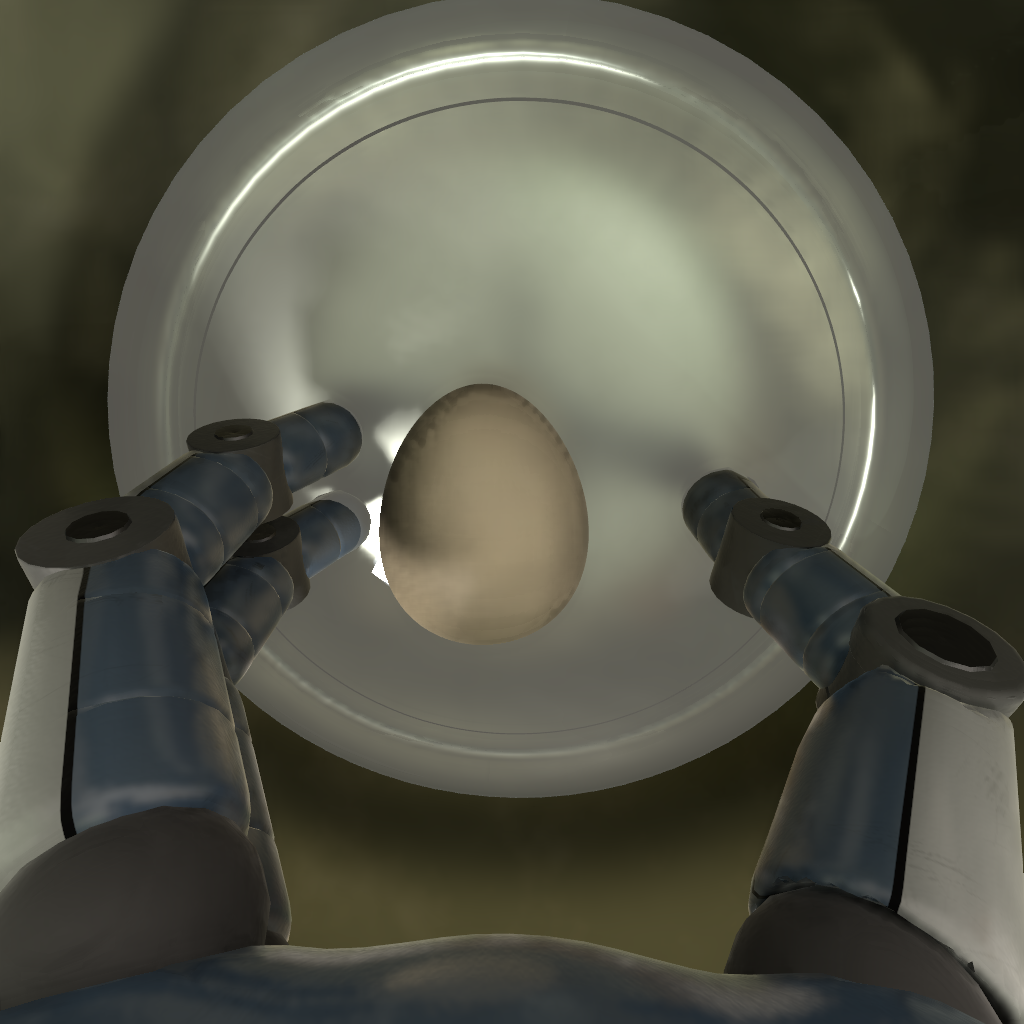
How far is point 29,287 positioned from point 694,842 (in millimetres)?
182

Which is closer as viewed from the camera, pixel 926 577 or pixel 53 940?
pixel 53 940

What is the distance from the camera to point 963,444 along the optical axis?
10.9 centimetres

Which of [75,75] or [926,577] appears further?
[926,577]

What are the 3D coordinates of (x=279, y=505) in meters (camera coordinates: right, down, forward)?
(-0.046, -0.001, 0.104)

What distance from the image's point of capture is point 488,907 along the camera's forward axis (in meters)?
0.129

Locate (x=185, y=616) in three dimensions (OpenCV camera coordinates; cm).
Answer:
(-3.8, 1.2, 6.1)

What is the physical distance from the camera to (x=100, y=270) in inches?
3.90

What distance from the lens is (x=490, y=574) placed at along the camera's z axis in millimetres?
102

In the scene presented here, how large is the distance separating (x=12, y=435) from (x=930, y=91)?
6.29 inches

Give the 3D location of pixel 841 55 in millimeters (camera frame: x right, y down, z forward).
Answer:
(51, -71, 81)

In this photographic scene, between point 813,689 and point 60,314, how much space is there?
0.619 ft

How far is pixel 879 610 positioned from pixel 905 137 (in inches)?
3.05

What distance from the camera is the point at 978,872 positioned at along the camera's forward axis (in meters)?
0.048

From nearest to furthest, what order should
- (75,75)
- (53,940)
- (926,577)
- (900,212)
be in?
(53,940)
(75,75)
(900,212)
(926,577)

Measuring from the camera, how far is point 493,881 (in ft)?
0.443

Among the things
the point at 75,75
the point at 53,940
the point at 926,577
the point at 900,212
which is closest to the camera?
the point at 53,940

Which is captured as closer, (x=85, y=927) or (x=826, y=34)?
(x=85, y=927)

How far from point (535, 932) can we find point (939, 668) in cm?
10.9

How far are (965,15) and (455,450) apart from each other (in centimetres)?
9.1

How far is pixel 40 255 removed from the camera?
86mm

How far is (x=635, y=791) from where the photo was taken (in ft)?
0.501

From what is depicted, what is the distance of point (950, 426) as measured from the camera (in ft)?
0.366
